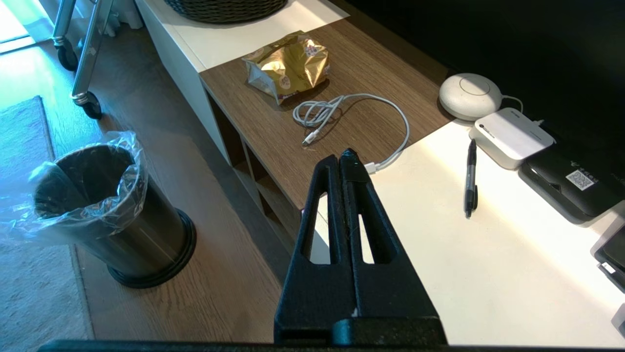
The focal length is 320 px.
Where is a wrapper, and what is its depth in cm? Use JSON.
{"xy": [287, 65], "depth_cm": 53.5}
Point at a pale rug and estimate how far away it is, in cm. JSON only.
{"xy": [44, 316], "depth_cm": 74.1}
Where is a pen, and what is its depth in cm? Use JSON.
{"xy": [469, 188], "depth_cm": 44.8}
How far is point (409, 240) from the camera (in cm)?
41.4
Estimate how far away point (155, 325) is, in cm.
73.1
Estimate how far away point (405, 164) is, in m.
0.485
